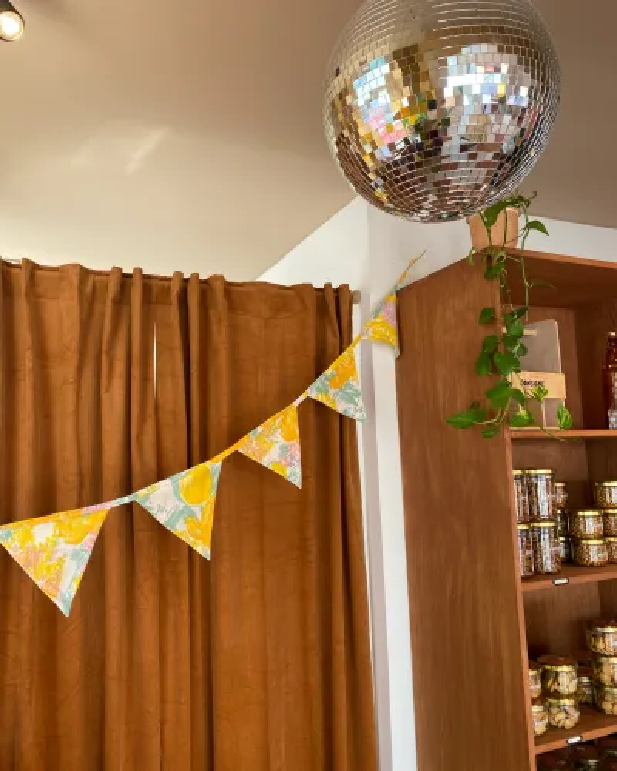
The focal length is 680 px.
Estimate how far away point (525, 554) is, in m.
1.732
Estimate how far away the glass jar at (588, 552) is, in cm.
186.2
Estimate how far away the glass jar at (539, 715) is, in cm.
164.9
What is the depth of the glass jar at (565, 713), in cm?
169.3
